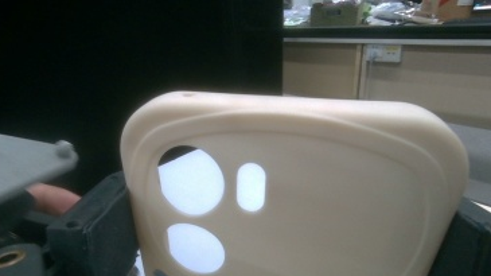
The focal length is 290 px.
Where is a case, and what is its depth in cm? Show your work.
Location: (301, 222)
Endpoints: (133, 207), (456, 207)
Span in the image = 456 - 133 = 323 px
True span ~ 8.2 cm
Depth = focal length * true span / span in the image = 290 * 8.2 / 323 = 7.4 cm
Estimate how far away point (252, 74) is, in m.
1.49
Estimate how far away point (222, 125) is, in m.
0.07
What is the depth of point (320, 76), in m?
1.78
